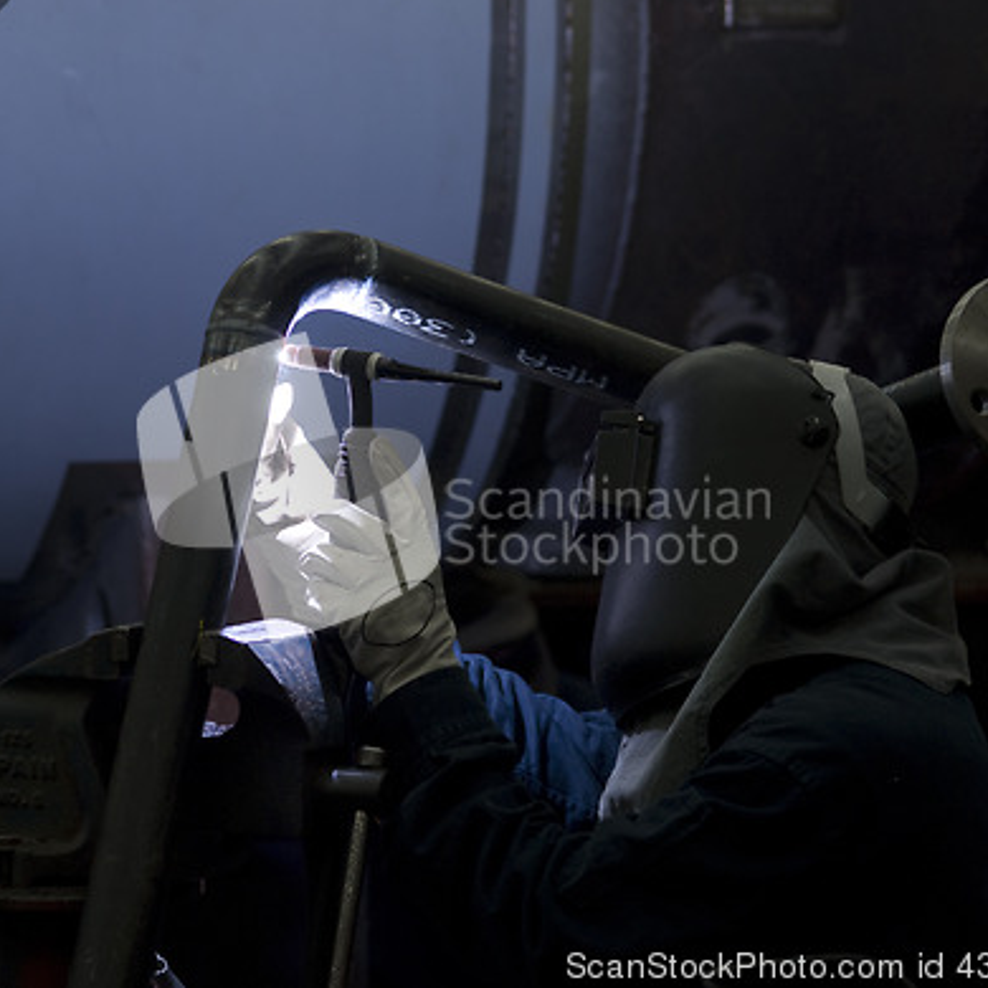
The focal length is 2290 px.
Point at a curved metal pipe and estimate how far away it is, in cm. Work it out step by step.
Position in the image: (429, 312)
Edges: (231, 277), (672, 358)
Apparent size = √((672 - 231)² + (358 - 277)²) = 448 px
Actual size ≈ 37.7 cm
Depth = focal length · actual size / apparent size = 2290 · 37.7 / 448 = 192.7 cm
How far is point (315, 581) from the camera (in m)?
1.902
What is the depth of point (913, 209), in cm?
248.5
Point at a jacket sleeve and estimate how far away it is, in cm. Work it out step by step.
Position in the image: (551, 741)
Edges: (469, 654), (599, 801)
Apparent size = √((599 - 469)² + (801 - 654)²) = 196 px
Actual size ≈ 18.2 cm
Depth = focal length · actual size / apparent size = 2290 · 18.2 / 196 = 212.6 cm
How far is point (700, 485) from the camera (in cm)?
189.8
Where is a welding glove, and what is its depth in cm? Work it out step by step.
Position in the image: (376, 571)
Edges: (350, 429), (401, 685)
Apparent size = √((401 - 350)² + (685 - 429)²) = 261 px
Actual size ≈ 21.6 cm
Depth = focal length · actual size / apparent size = 2290 · 21.6 / 261 = 189.5 cm
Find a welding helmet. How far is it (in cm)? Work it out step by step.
Position in the image: (728, 502)
Edges: (591, 670), (839, 371)
Apparent size = √((839 - 591)² + (670 - 371)²) = 388 px
Actual size ≈ 32.1 cm
Depth = focal length · actual size / apparent size = 2290 · 32.1 / 388 = 189.5 cm
